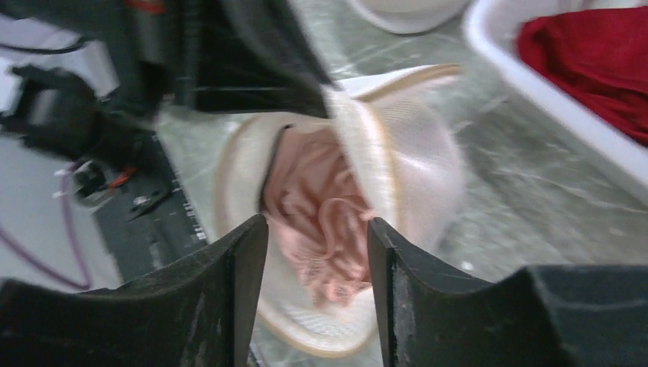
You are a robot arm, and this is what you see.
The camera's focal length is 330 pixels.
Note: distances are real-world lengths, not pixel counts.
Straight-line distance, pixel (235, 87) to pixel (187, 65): 3.1 cm.
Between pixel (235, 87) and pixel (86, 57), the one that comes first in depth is pixel (235, 87).
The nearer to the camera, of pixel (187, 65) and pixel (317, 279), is pixel (187, 65).
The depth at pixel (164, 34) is 10.7 cm.
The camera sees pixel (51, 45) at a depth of 55.2 cm.
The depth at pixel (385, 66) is 39.0 cm.
